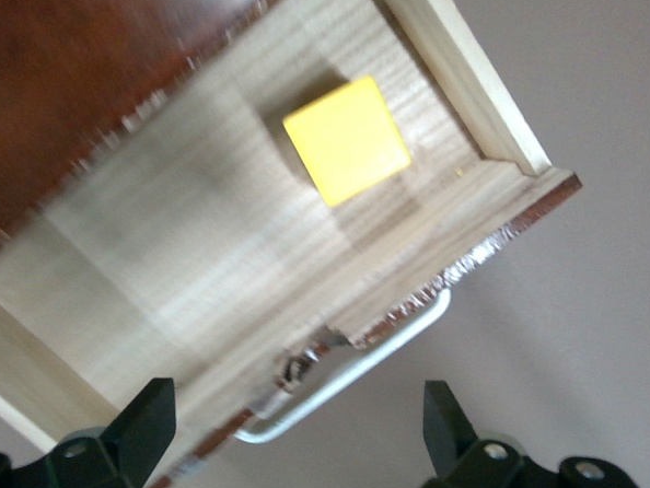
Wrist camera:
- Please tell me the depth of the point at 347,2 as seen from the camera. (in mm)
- 237 mm
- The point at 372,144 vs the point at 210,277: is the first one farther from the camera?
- nope
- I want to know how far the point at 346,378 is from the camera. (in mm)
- 266 mm
